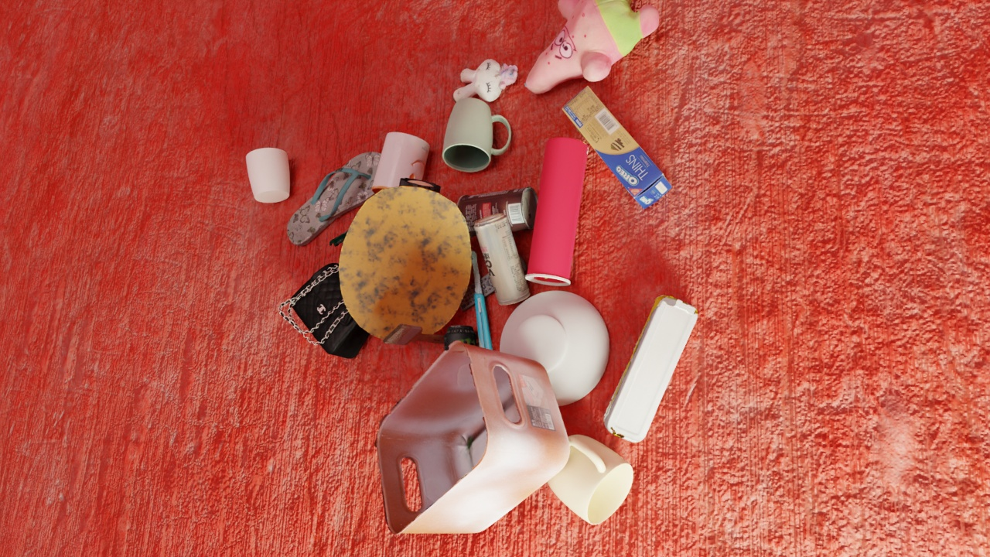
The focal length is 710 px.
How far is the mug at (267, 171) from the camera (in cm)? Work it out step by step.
Opposite edges: (267, 147), (267, 203)
Real size across the view ≈ 11.3 cm
Size in pixels = 203 - 147 = 56 px
Depth = focal length * real size / size in pixels = 710 * 11.3 / 56 = 143.3 cm
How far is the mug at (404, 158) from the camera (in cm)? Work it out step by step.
Opposite edges: (392, 131), (379, 191)
Real size across the view ≈ 10.8 cm
Size in pixels = sqrt((392 - 379)^2 + (191 - 131)^2) = 61 px
Depth = focal length * real size / size in pixels = 710 * 10.8 / 61 = 125.7 cm
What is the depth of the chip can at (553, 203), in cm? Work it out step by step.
Opposite edges: (566, 137), (547, 285)
Real size across the view ≈ 23.0 cm
Size in pixels = sqrt((566 - 547)^2 + (285 - 137)^2) = 149 px
Depth = focal length * real size / size in pixels = 710 * 23.0 / 149 = 109.6 cm
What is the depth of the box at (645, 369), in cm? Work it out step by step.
Opposite edges: (681, 300), (619, 437)
Real size across the view ≈ 21.0 cm
Size in pixels = sqrt((681 - 619)^2 + (437 - 300)^2) = 150 px
Depth = focal length * real size / size in pixels = 710 * 21.0 / 150 = 99.4 cm
